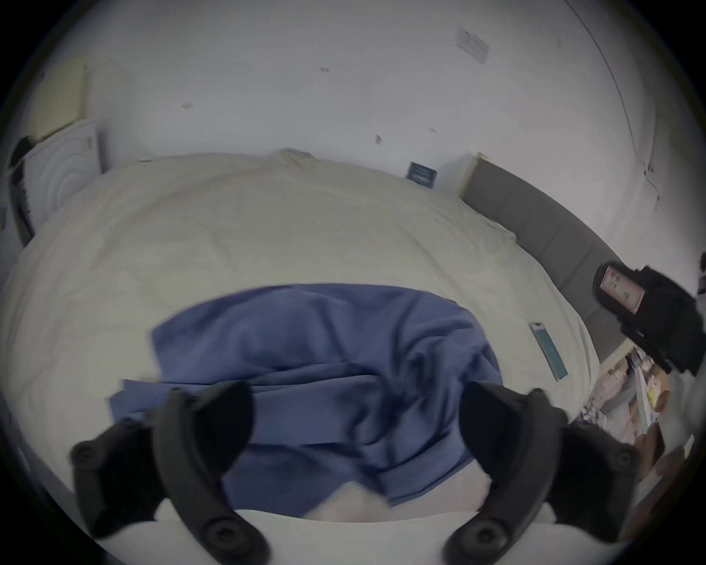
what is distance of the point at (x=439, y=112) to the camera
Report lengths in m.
~0.806 m

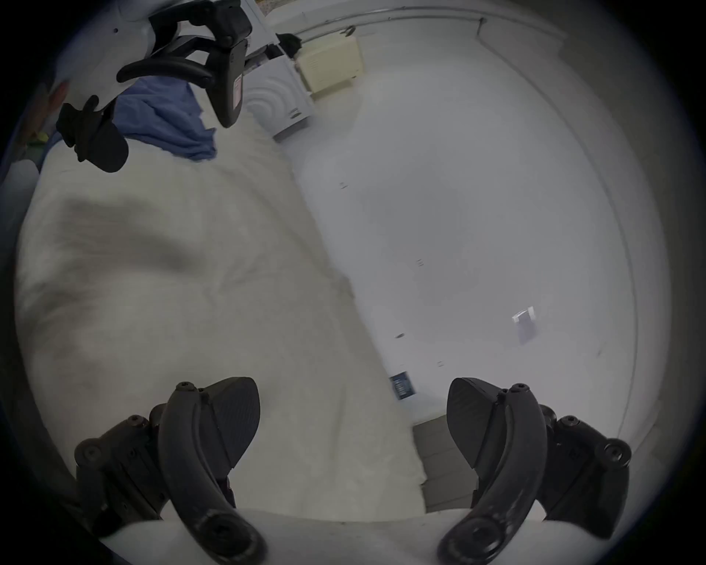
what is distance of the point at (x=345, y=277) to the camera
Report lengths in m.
~1.066 m

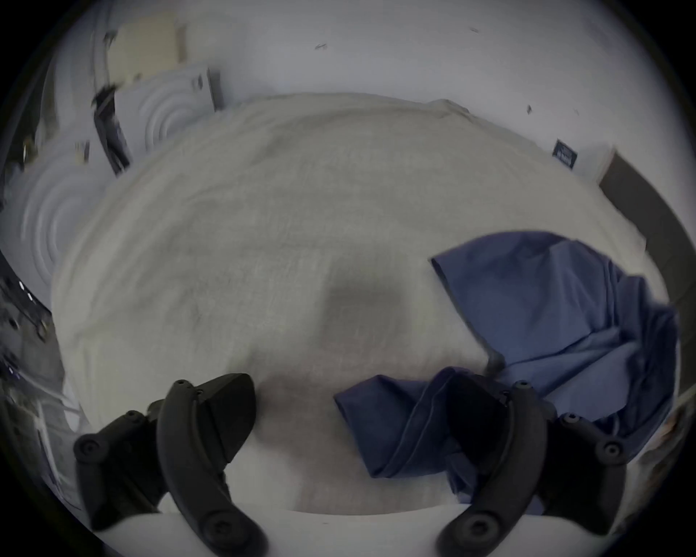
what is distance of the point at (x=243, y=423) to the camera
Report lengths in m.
~0.070 m

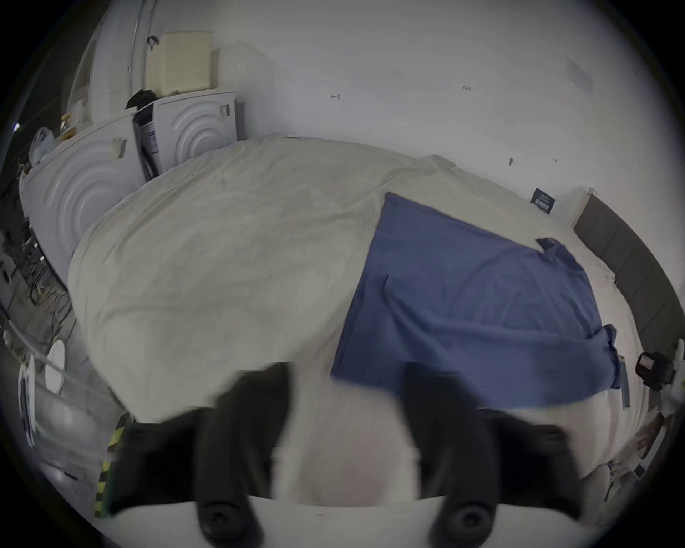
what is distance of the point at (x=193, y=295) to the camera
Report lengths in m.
~0.199 m

